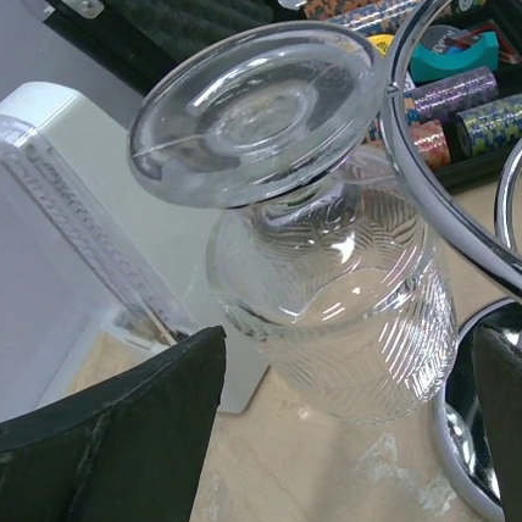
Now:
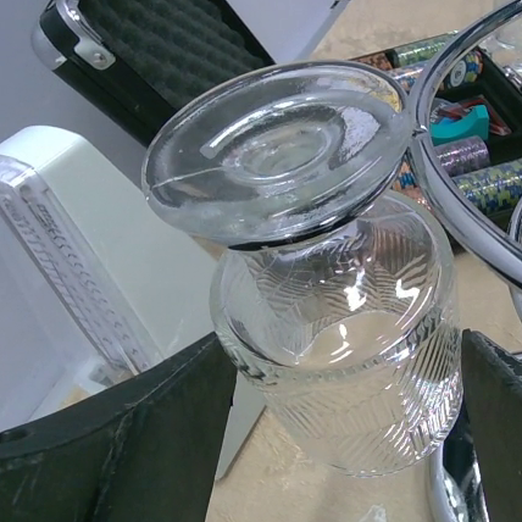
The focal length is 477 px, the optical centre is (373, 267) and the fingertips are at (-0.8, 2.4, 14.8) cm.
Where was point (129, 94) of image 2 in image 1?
[121, 42]
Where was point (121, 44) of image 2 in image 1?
out of view
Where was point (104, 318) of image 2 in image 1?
[119, 269]
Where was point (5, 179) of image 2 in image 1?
[10, 140]
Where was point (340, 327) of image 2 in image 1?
[335, 284]
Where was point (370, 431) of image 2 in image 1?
[368, 381]
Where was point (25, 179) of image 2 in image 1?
[28, 139]
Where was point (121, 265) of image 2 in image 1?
[129, 217]
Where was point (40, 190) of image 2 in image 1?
[45, 149]
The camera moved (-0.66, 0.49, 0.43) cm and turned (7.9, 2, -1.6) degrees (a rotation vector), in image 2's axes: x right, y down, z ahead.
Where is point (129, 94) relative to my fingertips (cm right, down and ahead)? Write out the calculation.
Match in image 1: (121, 42)
Lens distortion: small, but there's too little parallax to triangulate reliably
Depth ≈ 22.5 cm
Right of the camera ≈ -11.6 cm
Down from the camera ≈ -8.3 cm
From the fingertips = (right, down, depth) − fingertips = (-11.6, -8.3, 22.5) − (-0.8, 2.4, 14.8) = (-10.8, -10.7, 7.7) cm
Between the fingers? no
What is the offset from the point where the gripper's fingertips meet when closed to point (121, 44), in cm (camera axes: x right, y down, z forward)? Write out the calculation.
Match in image 1: out of view, so can't triangulate
Depth ≈ 24.1 cm
Right of the camera ≈ -12.9 cm
Down from the camera ≈ -11.4 cm
From the fingertips = (right, down, depth) − fingertips = (-12.9, -11.4, 24.1) − (-0.8, 2.4, 14.8) = (-12.1, -13.8, 9.3) cm
Between the fingers? no
